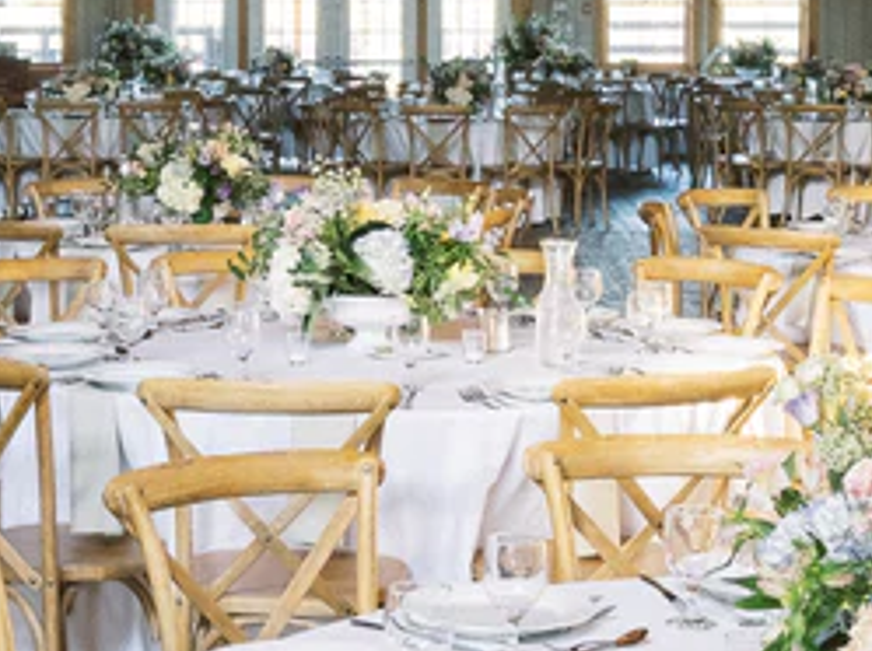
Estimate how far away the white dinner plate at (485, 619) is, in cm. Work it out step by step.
Edges: (399, 610), (607, 614)
Physical size ≈ 26.3 cm
Size in the image = sqrt((607 - 399)^2 + (614 - 610)^2) = 208 px
Focal length ≈ 2450 px
Depth = focal length * physical size / size in the image = 2450 * 26.3 / 208 = 309.8 cm
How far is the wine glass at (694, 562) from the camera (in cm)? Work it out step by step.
Edges: (681, 501), (705, 622)
Physical size ≈ 15.6 cm
Size in the image = sqrt((705 - 681)^2 + (622 - 501)^2) = 123 px
Depth = focal length * physical size / size in the image = 2450 * 15.6 / 123 = 310.7 cm
